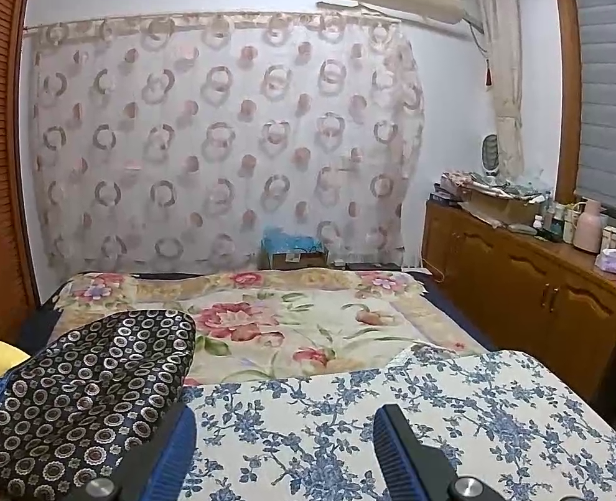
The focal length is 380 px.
For this image, is the spot at x=73, y=364 less than 0.2 m away from the camera? -> nope
For this image, is the spot at x=197, y=251 less than 4 m away from the camera? -> yep
For this image, is the spot at x=173, y=211 less than 3 m away from the camera? -> yep
For this image, is the spot at x=443, y=114 less than 1 m away from the camera? -> nope
For this image, is the spot at x=62, y=325 less than 0.6 m away from the camera? -> nope
For this image, is the spot at x=497, y=85 less than 3.2 m away from the camera? -> yep
